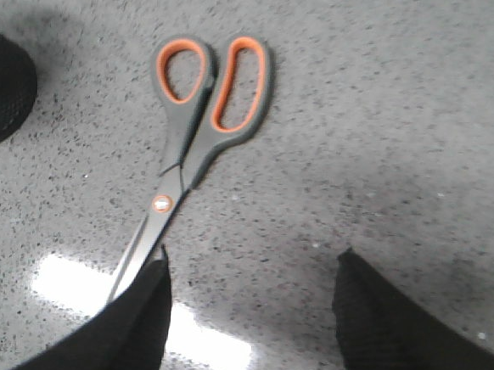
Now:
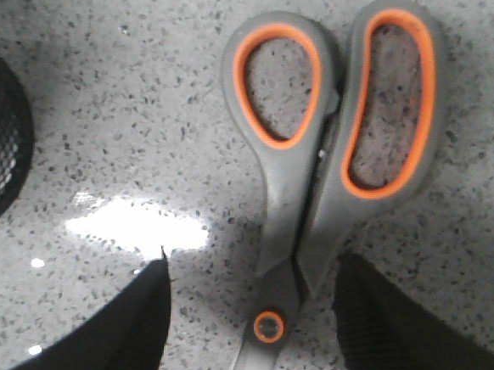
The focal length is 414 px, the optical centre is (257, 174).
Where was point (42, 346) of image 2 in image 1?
[17, 220]
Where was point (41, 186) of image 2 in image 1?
[35, 122]
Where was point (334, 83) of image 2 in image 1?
[212, 72]
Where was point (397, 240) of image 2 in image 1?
[244, 164]
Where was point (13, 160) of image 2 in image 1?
[21, 104]
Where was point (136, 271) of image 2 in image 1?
[86, 176]
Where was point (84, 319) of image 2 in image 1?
[48, 203]
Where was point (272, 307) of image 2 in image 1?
[164, 193]
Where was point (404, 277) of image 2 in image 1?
[246, 185]
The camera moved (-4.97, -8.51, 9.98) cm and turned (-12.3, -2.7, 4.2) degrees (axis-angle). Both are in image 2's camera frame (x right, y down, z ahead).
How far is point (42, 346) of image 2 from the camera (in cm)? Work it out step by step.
In image 1: (17, 220)
Lens distortion: small
Corrected for the turn = (17, 220) rotated by (12.3, 2.7, -4.2) degrees = (44, 147)
Shift in y = 147 - 346 = -199 px
Pixels from centre = 147 - 174 = -27 px
Depth = (focal length * move down - pixels from centre * move ahead) / shift = (414 * (-8.51) - (-27) * 9.98) / (-199) = (-3523.14 - (-269.46)) / (-199) = -3253.68 / (-199) = 16.4 cm
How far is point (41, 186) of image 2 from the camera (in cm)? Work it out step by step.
In image 1: (35, 122)
Lens distortion: small
Corrected for the turn = (35, 122) rotated by (12.3, 2.7, -4.2) degrees = (43, 47)
Shift in y = 47 - 186 = -139 px
Pixels from centre = 47 - 174 = -127 px
Depth = (focal length * move down - pixels from centre * move ahead) / shift = (414 * (-8.51) - (-127) * 9.98) / (-139) = (-3523.14 - (-1267.46)) / (-139) = -2255.68 / (-139) = 16.2 cm
